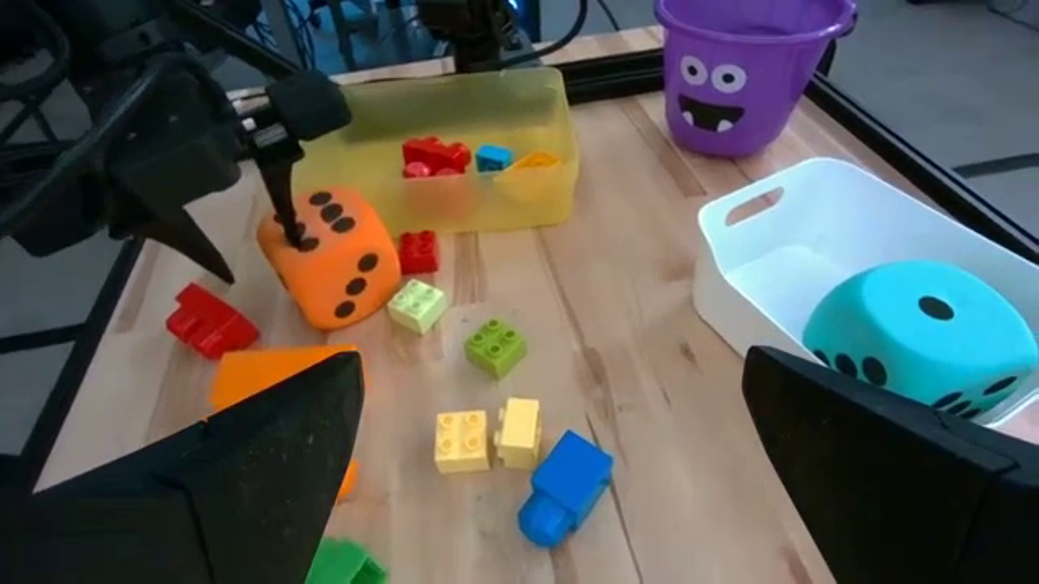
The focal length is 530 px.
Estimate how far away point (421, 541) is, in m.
0.303
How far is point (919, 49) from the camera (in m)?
2.495
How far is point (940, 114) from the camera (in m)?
2.108
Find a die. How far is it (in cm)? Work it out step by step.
Pixel: (333, 258)
Edge pixels: (298, 196), (370, 314)
Apparent size = √((370 − 298)² + (314 − 196)²) = 138 px
Real size ≈ 10.4 cm
Depth = focal length × real size / apparent size = 530 × 10.4 / 138 = 39.9 cm
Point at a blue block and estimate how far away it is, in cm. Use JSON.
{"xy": [559, 477], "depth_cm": 29.1}
